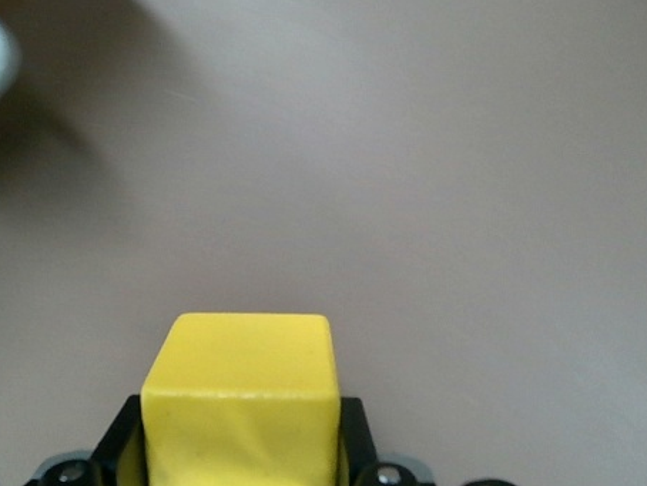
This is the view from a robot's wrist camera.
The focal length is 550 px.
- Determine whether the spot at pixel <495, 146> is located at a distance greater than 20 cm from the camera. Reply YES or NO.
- YES
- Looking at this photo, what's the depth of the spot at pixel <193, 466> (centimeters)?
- About 13.8 cm.
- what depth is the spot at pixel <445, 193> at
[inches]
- Around 14.7 in.
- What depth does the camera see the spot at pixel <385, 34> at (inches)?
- 14.3 in.
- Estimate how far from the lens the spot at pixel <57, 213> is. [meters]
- Roughly 0.359 m.
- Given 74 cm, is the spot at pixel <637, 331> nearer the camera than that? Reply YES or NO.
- YES
